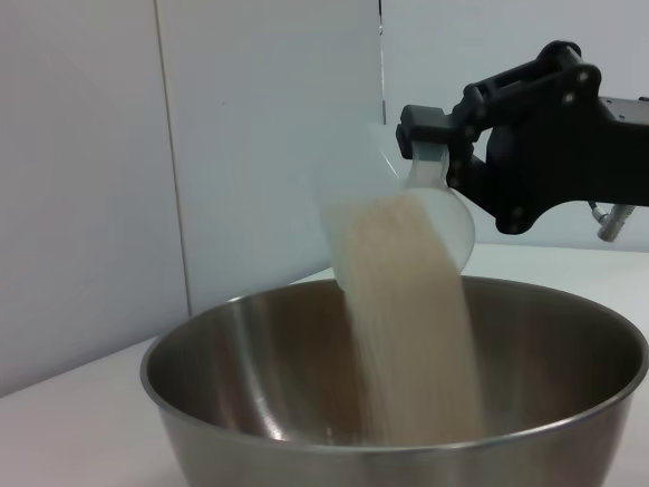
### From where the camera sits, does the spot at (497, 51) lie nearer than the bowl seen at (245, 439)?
No.

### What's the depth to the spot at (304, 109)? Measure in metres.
0.825 metres.

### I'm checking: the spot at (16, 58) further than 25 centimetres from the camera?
Yes.

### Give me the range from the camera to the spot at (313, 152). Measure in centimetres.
84.4 centimetres.

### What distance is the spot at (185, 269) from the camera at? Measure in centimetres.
67.0 centimetres.

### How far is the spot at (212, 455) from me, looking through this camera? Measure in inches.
9.4 inches.

